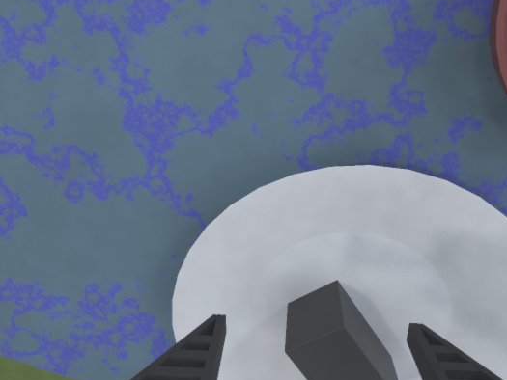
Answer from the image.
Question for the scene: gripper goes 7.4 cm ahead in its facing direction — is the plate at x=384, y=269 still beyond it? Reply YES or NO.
YES.

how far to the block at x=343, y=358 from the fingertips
4.6 in.

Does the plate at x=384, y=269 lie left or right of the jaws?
Right.

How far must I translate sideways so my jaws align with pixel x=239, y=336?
Left by 1.7 in.

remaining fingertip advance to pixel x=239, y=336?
4.5 in.

